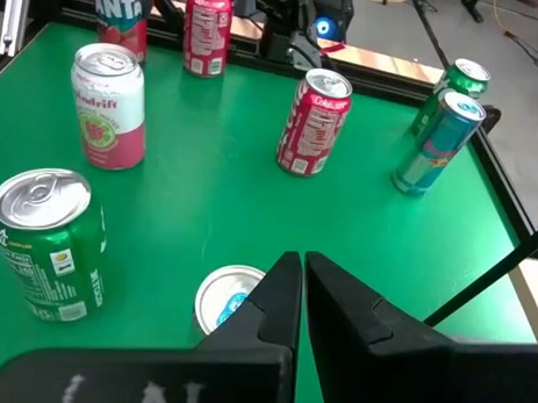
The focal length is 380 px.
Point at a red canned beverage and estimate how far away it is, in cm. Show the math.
Location: (209, 54)
Opposite edges: (185, 36), (229, 39)
Span in pixels = √((229 - 185)² + (39 - 36)²) = 44 px
Real span ≈ 6.2 cm
Distance = focal length · real span / span in pixels = 380 · 6.2 / 44 = 53.5 cm
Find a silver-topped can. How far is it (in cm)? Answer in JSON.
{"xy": [47, 209], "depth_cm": 23.5}
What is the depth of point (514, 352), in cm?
3.5
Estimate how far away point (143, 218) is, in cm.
39.4
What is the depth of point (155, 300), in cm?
34.2
